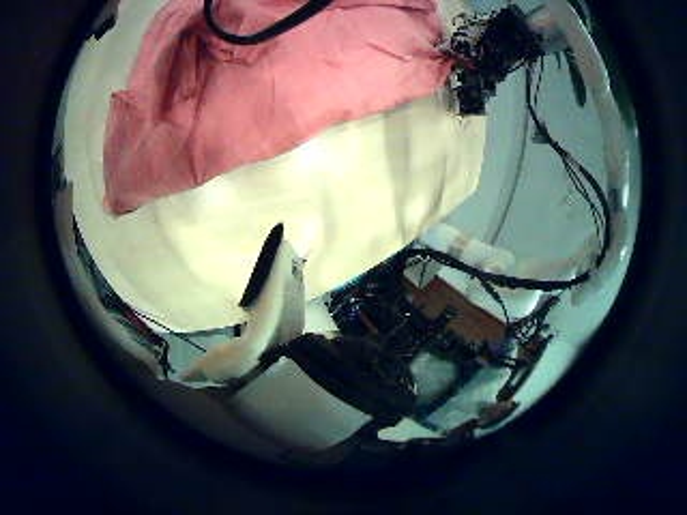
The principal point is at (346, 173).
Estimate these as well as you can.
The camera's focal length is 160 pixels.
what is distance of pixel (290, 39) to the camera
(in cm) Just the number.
13.4
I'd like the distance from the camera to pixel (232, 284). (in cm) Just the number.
19.0
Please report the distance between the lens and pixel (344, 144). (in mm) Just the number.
226
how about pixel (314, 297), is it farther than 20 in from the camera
no
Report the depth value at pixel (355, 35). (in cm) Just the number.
16.8
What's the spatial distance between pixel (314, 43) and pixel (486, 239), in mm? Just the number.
1533
